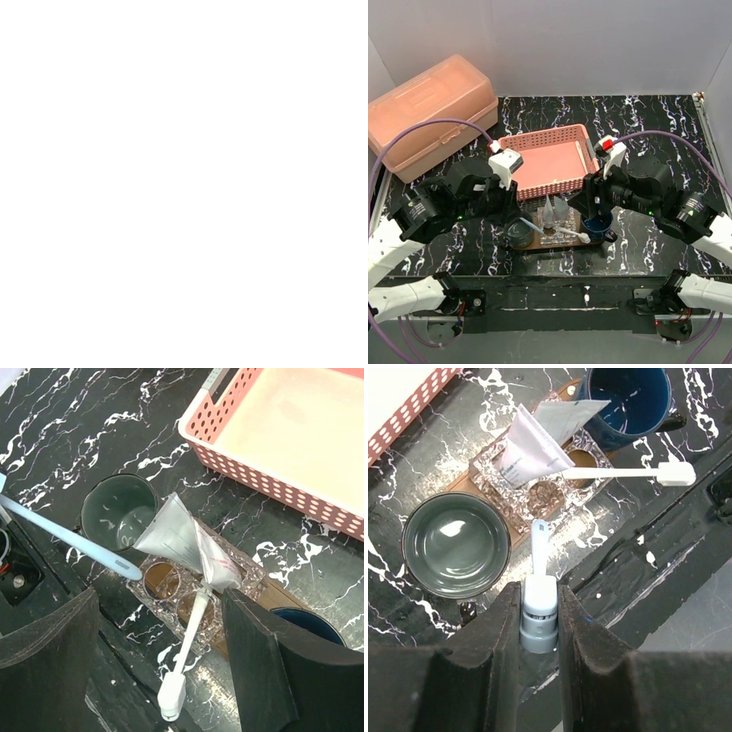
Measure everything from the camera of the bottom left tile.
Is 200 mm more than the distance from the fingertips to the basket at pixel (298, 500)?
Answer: Nope
